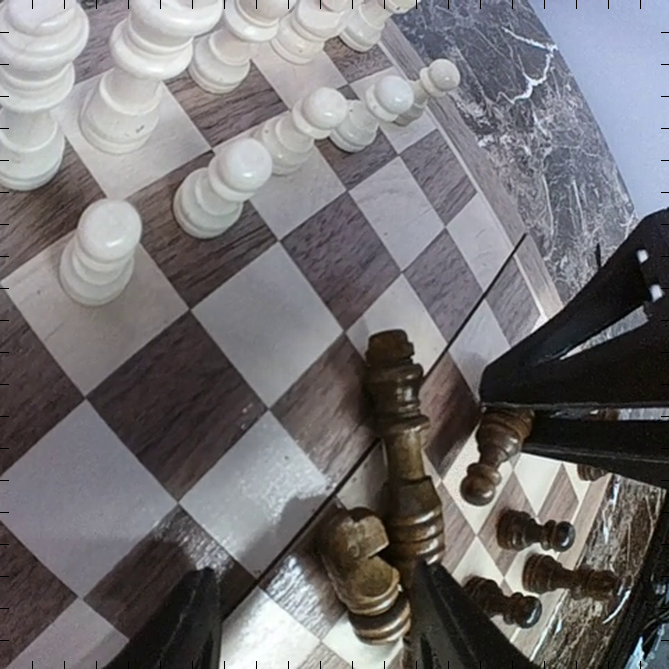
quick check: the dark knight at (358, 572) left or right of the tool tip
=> right
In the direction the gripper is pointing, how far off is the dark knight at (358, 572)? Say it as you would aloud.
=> one centimetre
